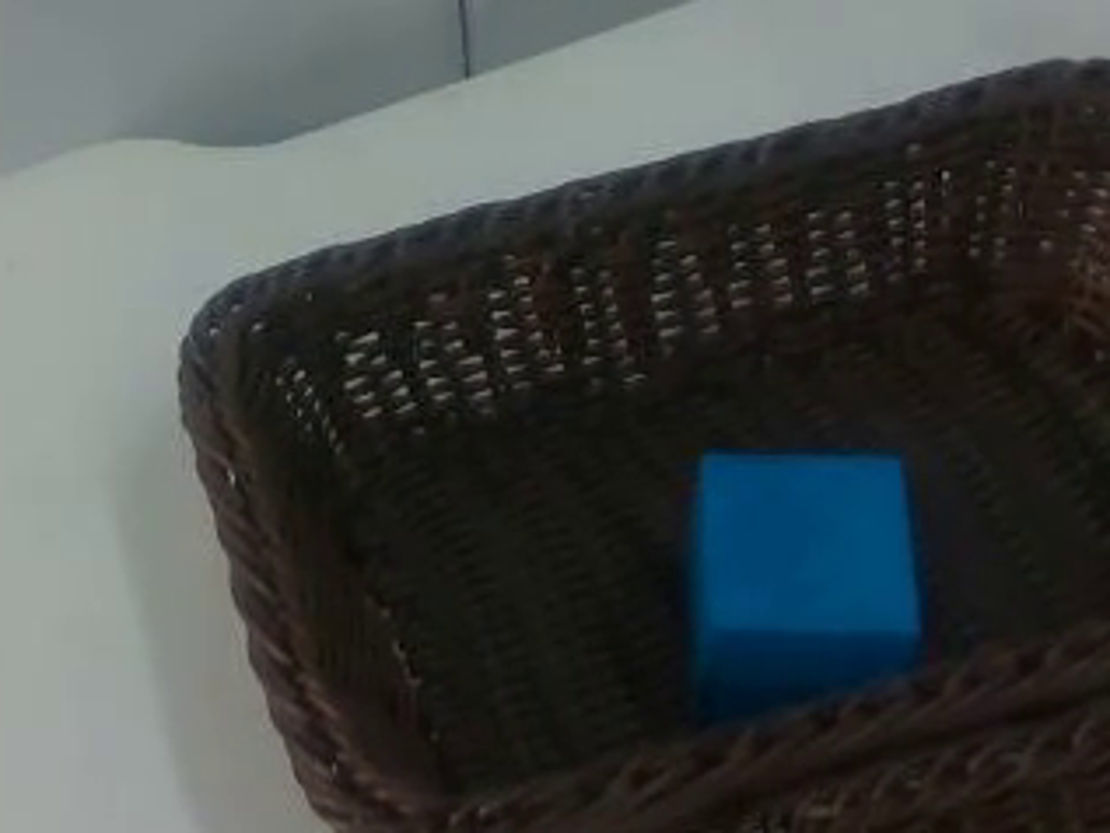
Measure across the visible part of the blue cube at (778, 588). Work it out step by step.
Actual size ≈ 5.1 cm
Edge pixels: (695, 588), (915, 588)
Size in pixels = 915 - 695 = 220 px
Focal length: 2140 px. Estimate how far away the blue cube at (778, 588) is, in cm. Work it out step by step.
Depth = focal length · actual size / size in pixels = 2140 · 5.1 / 220 = 49.6 cm
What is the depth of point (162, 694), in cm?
58.0
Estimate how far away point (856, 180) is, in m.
0.603
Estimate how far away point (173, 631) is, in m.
0.593
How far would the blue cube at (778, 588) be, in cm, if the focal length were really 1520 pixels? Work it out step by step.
Depth = focal length · actual size / size in pixels = 1520 · 5.1 / 220 = 35.2 cm
